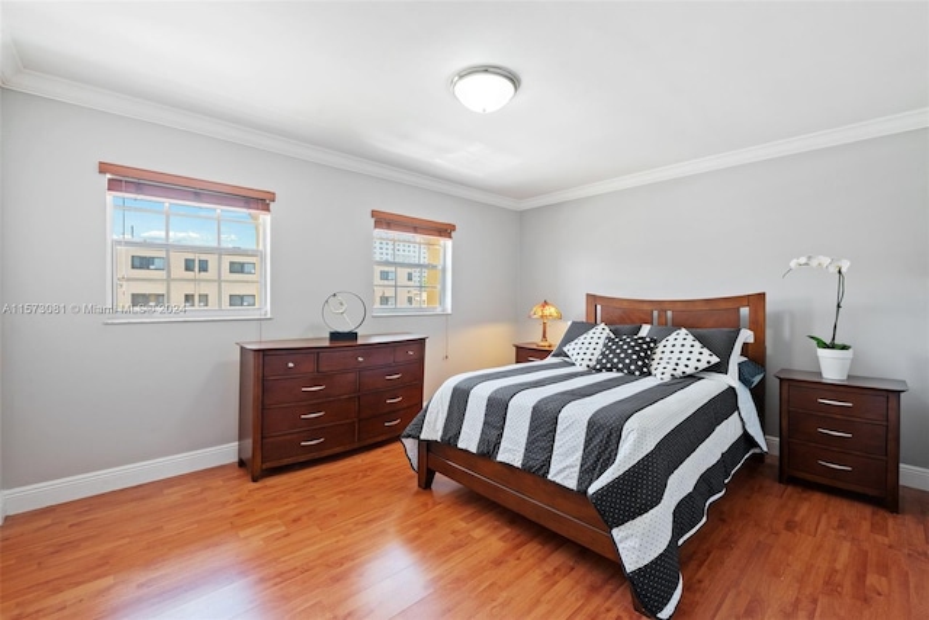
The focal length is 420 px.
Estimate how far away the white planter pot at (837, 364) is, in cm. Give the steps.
Edges: (816, 352), (853, 352)
Real size ≈ 23.7 cm
Size in pixels = 853 − 816 = 37 px
Depth = focal length × real size ÷ size in pixels = 420 × 23.7 ÷ 37 = 269.0 cm
